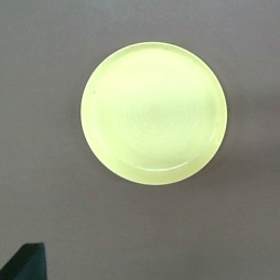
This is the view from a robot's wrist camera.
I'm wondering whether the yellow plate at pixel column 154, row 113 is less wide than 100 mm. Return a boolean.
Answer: false
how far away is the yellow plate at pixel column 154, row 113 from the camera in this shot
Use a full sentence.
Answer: In camera coordinates, the yellow plate at pixel column 154, row 113 has a depth of 55.6 cm.
